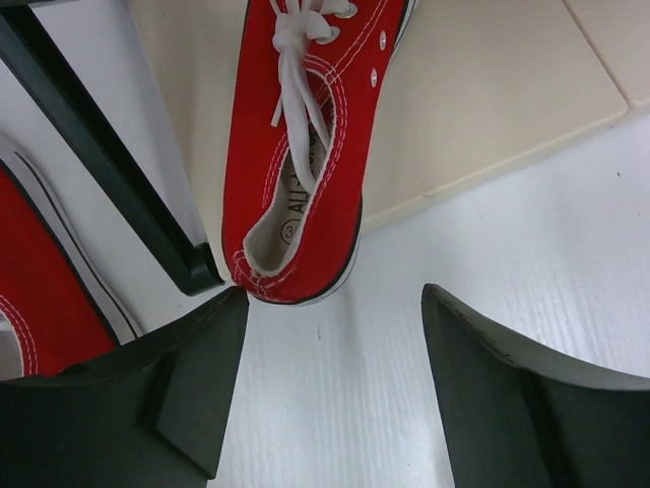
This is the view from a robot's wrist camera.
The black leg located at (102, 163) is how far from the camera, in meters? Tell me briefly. Around 0.174 m.
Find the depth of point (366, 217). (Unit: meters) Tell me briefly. Somewhere near 0.205 m.
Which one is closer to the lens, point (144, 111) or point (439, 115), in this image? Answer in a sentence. Point (439, 115) is the nearer one.
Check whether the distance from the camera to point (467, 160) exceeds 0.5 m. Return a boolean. false
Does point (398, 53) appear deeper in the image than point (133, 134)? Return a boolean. false
